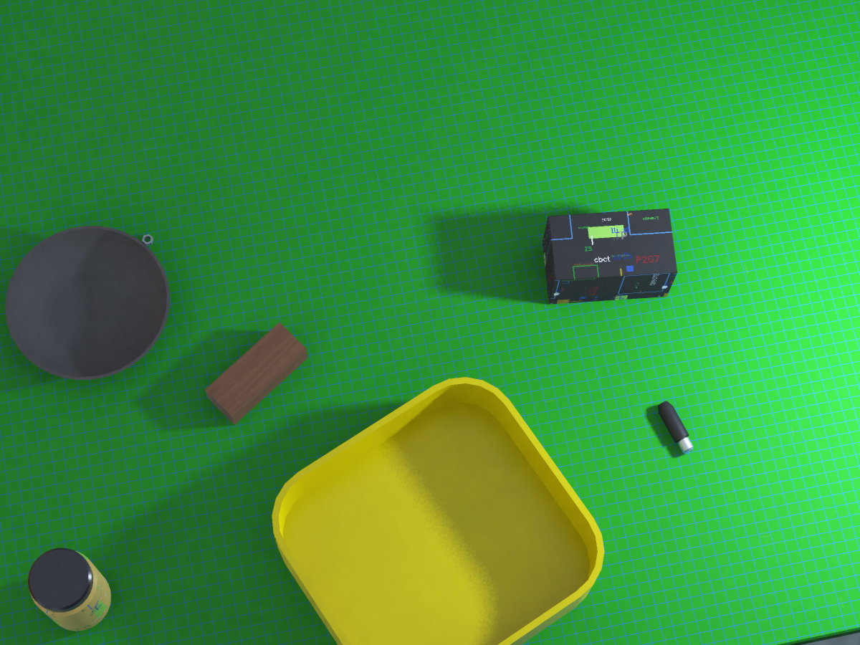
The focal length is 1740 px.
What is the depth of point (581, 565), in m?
1.641
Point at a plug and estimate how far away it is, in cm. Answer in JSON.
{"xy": [675, 426], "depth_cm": 167.4}
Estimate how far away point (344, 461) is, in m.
1.643
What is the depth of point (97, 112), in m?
1.786
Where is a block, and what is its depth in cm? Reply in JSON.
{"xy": [256, 373], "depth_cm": 166.8}
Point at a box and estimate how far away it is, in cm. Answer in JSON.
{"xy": [609, 256], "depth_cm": 167.1}
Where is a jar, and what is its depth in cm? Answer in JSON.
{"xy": [69, 589], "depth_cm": 152.0}
